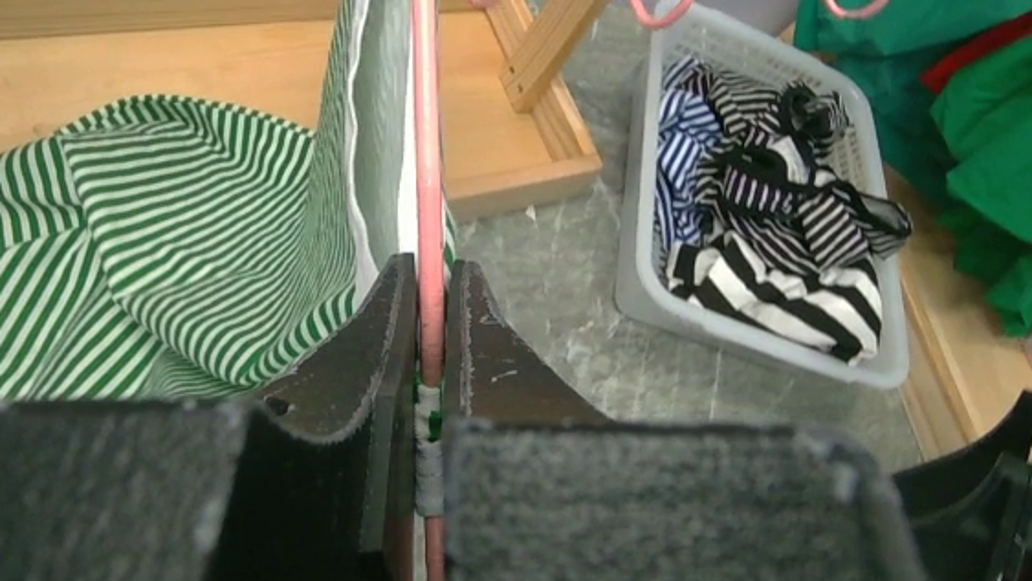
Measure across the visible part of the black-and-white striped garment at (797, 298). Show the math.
Real size ≈ 17.0 cm
Opposite edges: (667, 272), (881, 315)
Size in pixels = √((881 − 667)² + (315 − 272)²) = 218 px
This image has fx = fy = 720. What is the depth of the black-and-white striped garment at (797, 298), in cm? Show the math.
Depth = focal length × real size / size in pixels = 720 × 17.0 / 218 = 56.1 cm
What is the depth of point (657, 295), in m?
0.54
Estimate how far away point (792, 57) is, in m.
0.75
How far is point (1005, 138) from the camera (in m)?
0.62
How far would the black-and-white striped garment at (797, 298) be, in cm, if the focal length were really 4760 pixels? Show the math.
Depth = focal length × real size / size in pixels = 4760 × 17.0 / 218 = 371.2 cm
